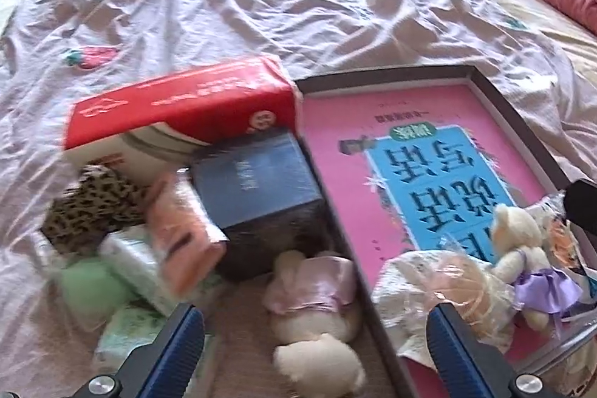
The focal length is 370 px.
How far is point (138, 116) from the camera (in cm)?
23.5
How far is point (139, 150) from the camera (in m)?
0.24
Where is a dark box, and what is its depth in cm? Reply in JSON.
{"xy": [255, 187], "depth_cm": 23.3}
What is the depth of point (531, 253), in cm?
23.7
